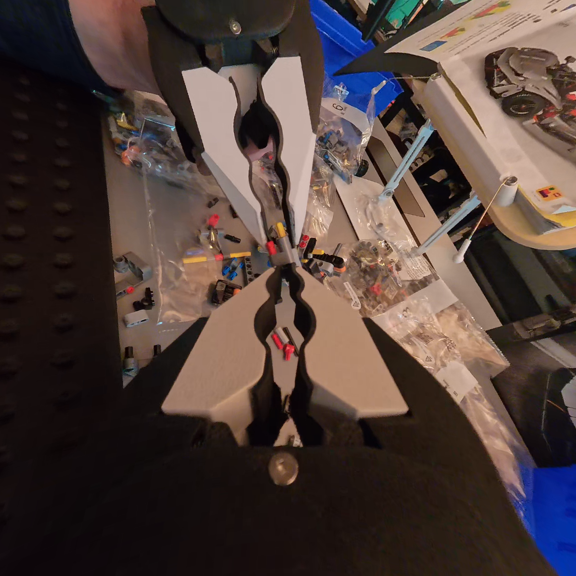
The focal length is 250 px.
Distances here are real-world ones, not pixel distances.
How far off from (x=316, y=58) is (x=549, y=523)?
18.40 inches

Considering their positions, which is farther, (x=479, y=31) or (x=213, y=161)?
(x=479, y=31)

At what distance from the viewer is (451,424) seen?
0.060 m

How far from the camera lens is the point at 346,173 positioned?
17.67 inches

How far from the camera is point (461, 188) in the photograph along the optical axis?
183.5cm

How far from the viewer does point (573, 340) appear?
0.342 meters

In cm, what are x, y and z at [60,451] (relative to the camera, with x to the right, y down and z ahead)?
(-11.6, 8.4, 12.7)

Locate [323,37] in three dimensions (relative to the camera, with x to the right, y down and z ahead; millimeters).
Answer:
(65, -445, 462)

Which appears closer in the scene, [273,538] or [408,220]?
[273,538]

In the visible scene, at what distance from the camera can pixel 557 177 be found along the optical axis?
0.259 metres

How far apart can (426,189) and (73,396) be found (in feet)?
7.542

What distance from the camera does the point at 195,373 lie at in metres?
0.072

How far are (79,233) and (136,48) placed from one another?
142 mm

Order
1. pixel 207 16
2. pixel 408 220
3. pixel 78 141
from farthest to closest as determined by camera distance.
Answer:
1. pixel 408 220
2. pixel 78 141
3. pixel 207 16

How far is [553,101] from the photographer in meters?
0.285

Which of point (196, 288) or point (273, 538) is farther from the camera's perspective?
point (196, 288)

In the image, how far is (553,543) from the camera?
0.238 metres

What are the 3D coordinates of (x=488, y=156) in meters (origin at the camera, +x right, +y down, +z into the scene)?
(0.217, -0.141, 0.278)

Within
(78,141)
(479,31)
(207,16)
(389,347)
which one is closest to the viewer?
(389,347)

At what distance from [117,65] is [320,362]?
0.278m

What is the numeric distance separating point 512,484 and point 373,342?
13.38 inches

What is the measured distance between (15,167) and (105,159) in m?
0.075

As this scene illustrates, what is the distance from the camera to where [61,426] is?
131 mm
